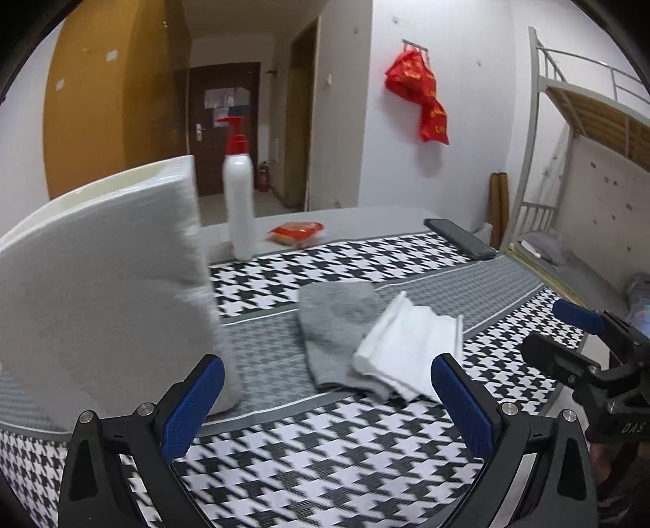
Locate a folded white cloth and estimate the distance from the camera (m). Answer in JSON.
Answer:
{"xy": [410, 345], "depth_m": 0.205}

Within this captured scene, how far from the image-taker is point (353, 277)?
317mm

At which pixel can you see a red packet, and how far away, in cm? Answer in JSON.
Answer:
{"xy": [297, 234], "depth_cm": 37.2}

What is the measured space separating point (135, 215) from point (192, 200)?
0.026 m

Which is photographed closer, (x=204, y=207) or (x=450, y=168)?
(x=450, y=168)

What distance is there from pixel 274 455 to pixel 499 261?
473mm

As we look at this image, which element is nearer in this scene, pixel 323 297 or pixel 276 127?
pixel 323 297

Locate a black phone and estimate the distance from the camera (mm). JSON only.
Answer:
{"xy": [459, 238], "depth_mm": 425}

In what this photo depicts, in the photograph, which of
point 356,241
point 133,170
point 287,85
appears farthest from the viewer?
point 287,85

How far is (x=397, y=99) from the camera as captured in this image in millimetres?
1089

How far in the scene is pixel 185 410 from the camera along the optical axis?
2.73 inches

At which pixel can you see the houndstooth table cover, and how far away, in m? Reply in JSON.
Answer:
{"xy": [325, 459], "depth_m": 0.136}

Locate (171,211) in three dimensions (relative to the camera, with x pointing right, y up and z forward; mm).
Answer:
(-63, 29, 85)

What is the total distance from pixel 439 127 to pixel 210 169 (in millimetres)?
3129

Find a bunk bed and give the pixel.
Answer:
(565,163)

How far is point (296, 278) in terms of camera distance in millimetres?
309

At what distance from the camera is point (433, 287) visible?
0.307 metres

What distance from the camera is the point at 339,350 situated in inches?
8.18

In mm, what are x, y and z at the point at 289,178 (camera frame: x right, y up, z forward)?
(-417, 1169, 2617)

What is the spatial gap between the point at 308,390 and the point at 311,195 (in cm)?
204.0

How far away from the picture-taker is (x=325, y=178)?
1.737m

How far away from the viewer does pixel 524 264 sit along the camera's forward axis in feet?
3.494

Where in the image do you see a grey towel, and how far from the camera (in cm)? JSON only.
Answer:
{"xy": [337, 325], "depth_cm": 21.8}
